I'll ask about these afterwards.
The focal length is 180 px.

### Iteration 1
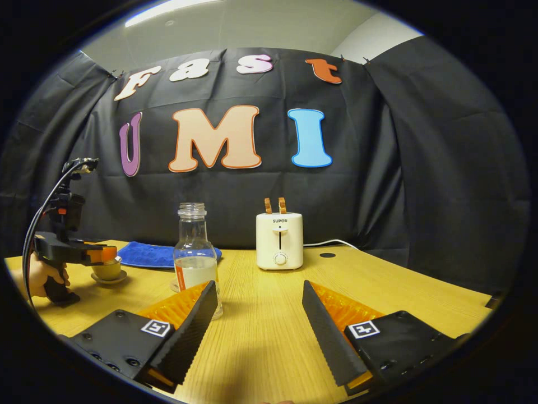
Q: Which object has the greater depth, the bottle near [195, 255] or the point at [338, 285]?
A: the point at [338, 285]
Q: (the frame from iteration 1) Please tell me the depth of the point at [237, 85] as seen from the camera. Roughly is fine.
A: 58 centimetres

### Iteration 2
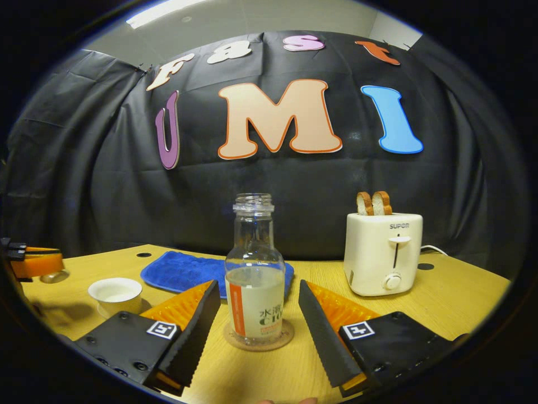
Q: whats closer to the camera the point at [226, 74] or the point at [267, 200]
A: the point at [267, 200]
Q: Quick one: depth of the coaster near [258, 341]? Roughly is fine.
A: 14 centimetres
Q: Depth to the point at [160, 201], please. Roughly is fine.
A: 55 centimetres
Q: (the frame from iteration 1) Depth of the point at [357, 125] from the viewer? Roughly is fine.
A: 58 centimetres
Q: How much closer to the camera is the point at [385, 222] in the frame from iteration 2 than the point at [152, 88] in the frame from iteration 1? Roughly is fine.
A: 35 centimetres
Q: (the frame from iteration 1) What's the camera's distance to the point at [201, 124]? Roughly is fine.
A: 56 centimetres
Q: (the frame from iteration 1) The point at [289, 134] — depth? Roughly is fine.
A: 59 centimetres
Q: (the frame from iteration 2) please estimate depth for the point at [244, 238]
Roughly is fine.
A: 15 centimetres
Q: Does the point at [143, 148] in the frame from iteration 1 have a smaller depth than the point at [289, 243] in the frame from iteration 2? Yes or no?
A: no
